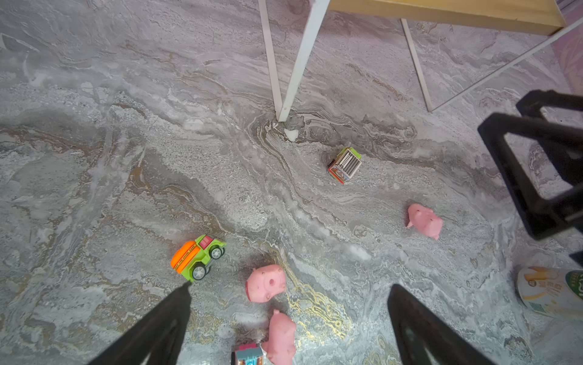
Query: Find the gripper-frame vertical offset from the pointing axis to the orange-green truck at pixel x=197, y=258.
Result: down 7 centimeters
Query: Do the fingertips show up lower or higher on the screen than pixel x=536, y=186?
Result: lower
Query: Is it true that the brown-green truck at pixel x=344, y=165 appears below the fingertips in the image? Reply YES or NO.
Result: NO
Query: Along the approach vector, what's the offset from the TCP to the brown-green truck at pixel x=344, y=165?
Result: approx. 18 centimeters
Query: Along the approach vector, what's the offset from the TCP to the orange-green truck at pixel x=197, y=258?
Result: approx. 9 centimeters
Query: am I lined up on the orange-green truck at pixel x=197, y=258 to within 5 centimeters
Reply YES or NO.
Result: NO
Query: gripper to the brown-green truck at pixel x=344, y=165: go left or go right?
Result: right
